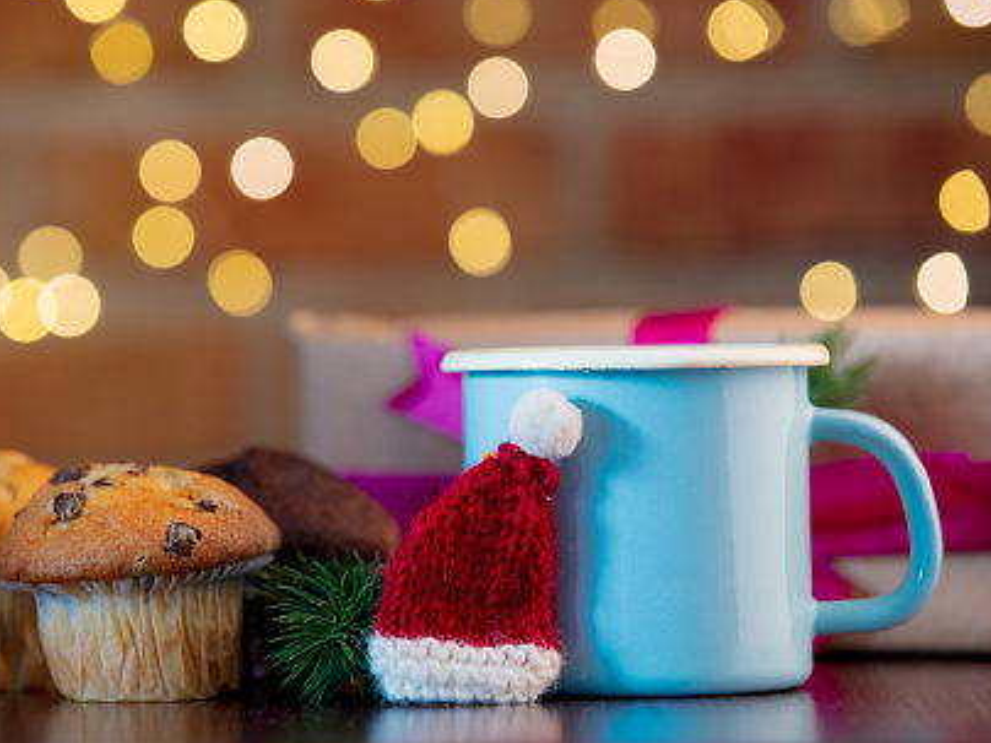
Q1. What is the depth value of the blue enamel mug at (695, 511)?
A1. 50.5 centimeters

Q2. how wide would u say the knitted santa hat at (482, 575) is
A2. 3.6 centimeters

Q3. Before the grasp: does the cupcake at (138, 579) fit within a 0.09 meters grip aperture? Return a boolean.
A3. True

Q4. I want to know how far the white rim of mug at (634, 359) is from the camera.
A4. 50.5 centimeters

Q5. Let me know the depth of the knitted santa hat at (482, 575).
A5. 50.1 centimeters

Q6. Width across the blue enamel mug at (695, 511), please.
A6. 9.4 centimeters

